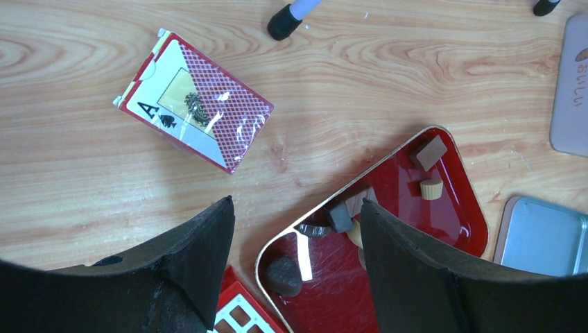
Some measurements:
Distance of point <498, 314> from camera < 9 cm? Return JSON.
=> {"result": true}
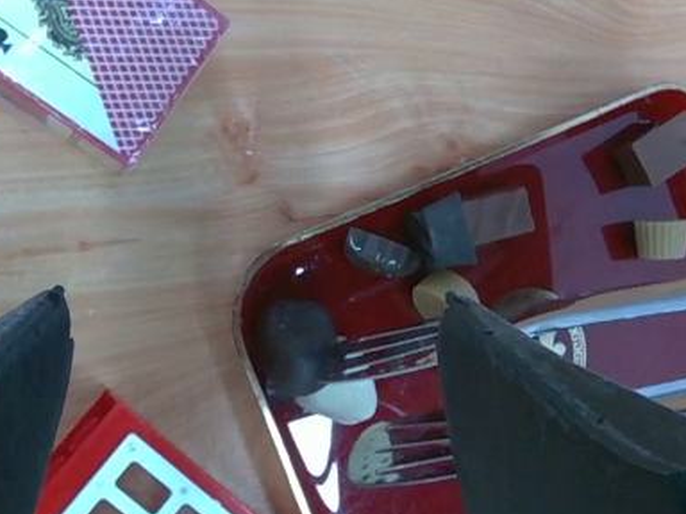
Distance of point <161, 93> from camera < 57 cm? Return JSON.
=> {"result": true}
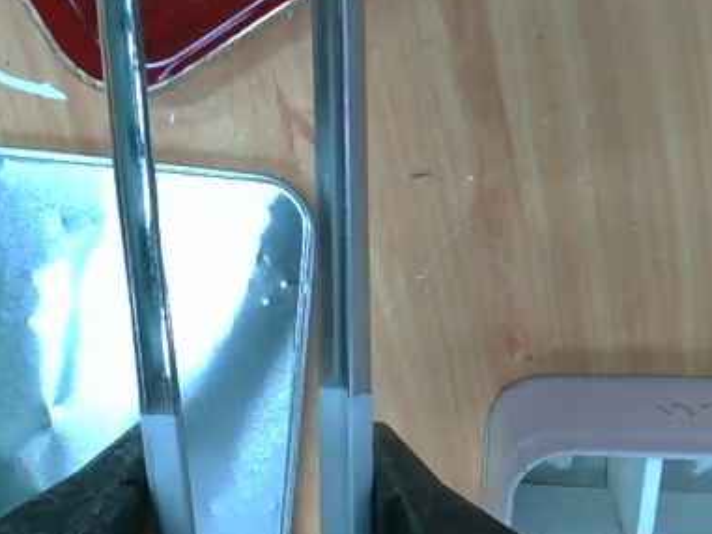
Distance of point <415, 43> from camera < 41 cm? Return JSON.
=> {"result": true}
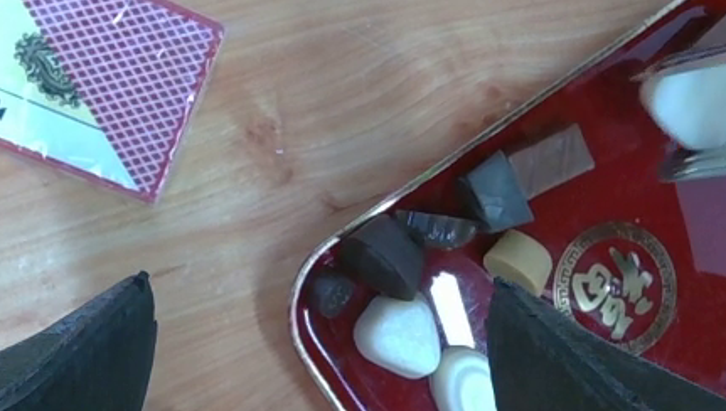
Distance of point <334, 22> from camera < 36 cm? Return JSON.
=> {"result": true}
